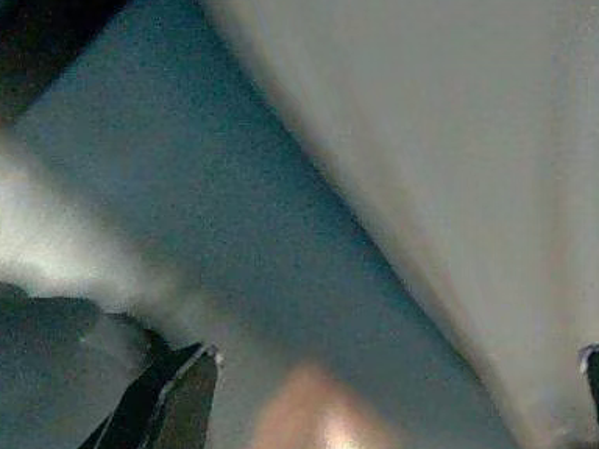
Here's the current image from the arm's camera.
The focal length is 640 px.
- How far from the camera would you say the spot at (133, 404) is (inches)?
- 3.4 inches
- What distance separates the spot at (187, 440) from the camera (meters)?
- 0.095 meters
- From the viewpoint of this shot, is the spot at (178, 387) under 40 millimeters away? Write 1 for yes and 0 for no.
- 0
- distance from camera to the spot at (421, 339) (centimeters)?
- 28.8 centimeters
